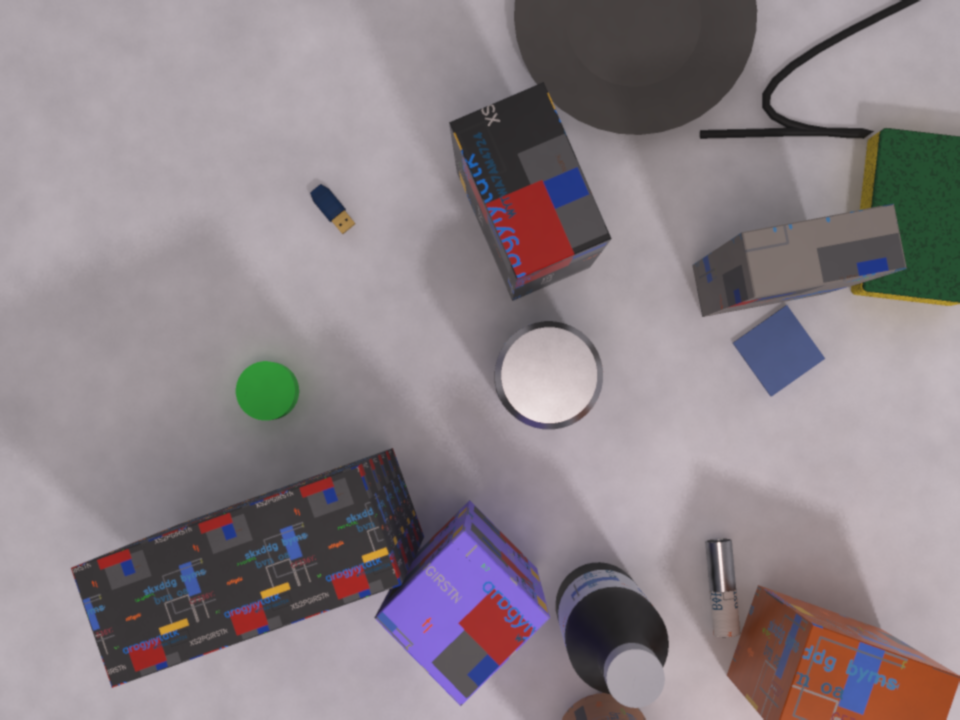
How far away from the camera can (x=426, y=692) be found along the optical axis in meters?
0.89

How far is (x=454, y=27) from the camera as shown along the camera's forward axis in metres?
0.90

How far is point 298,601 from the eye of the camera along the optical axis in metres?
0.66

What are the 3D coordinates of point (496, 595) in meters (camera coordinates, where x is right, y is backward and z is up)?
(0.009, -0.690, -0.127)

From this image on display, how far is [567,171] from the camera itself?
0.73 meters

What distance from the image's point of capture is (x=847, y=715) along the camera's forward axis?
73.4cm

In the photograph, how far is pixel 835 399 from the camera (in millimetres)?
891

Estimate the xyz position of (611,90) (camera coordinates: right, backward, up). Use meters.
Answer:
(0.092, -0.892, 0.188)

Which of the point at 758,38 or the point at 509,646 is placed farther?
the point at 758,38

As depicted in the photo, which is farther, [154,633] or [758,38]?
[758,38]

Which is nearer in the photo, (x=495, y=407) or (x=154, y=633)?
(x=154, y=633)

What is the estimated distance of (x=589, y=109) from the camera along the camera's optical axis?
88.5 cm

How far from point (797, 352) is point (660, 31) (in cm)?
24.4

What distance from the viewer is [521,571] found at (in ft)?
2.53

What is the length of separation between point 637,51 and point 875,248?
0.26 meters

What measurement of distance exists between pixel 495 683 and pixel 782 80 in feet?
1.53

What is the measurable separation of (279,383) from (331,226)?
117 mm

